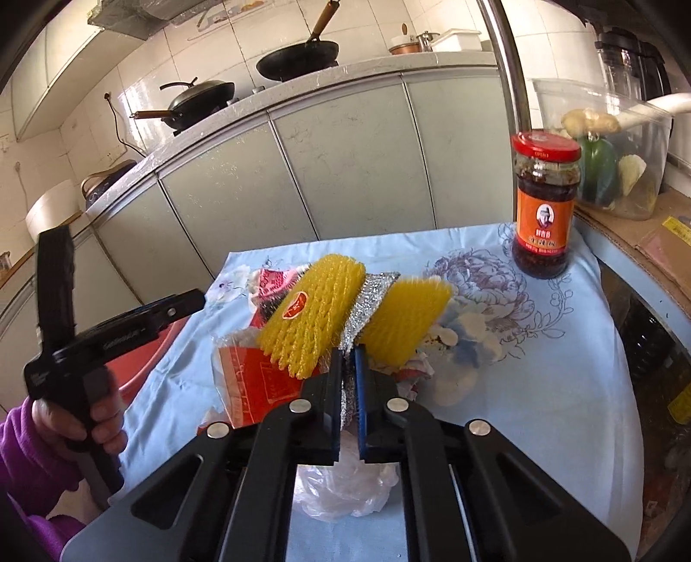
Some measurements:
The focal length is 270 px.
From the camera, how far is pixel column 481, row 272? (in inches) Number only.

10.0

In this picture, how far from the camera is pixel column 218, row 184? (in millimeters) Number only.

684

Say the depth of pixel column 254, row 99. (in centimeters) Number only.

55.4

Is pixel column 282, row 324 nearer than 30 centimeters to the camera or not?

Yes.

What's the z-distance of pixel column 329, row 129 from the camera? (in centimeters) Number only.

65.1

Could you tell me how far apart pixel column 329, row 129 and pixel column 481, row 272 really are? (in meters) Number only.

0.609

